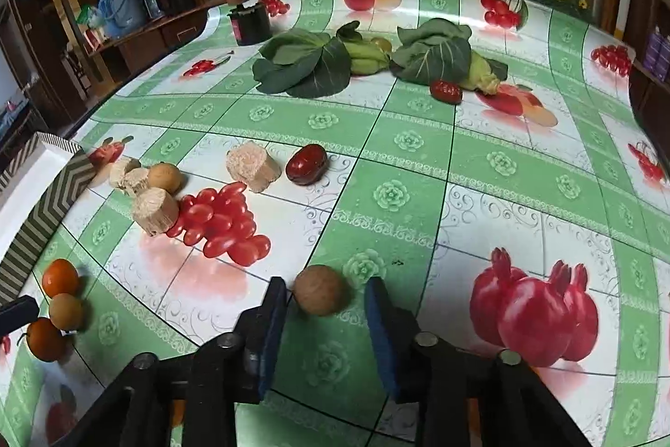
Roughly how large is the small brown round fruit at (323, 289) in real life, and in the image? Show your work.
Real size ≈ 2.4 cm
Edge pixels: (302, 310), (341, 272)
Size in the image = sqrt((341 - 302)^2 + (310 - 272)^2) = 54 px
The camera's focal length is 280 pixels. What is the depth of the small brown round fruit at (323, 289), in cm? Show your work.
Depth = focal length * real size / size in the image = 280 * 2.4 / 54 = 12.4 cm
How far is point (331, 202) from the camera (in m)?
0.164
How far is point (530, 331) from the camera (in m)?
0.103
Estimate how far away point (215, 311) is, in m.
0.132
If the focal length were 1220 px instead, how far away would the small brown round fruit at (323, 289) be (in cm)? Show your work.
Depth = focal length * real size / size in the image = 1220 * 2.4 / 54 = 54.2 cm
